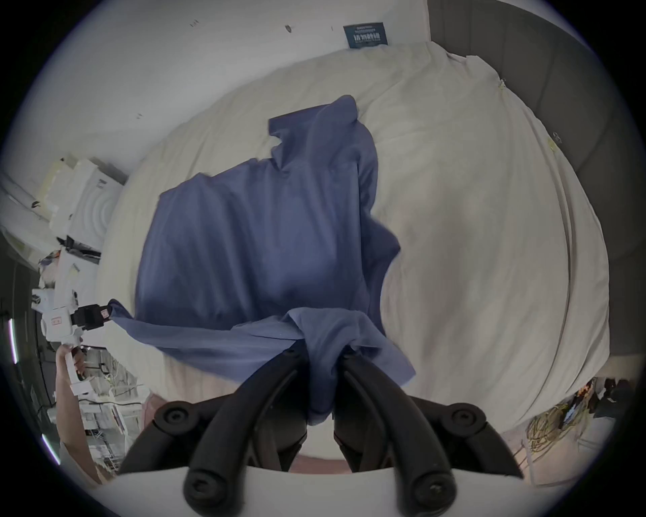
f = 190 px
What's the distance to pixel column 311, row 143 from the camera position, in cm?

Maybe 24.7 centimetres.

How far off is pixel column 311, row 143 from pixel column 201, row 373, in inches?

It comes to 15.7 inches.

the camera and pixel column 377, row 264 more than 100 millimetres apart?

yes

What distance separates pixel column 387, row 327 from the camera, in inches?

It's about 7.3 inches away.

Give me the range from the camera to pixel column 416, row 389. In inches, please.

6.2 inches, roughly.

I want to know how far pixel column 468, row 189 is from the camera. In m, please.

That's 0.184 metres.

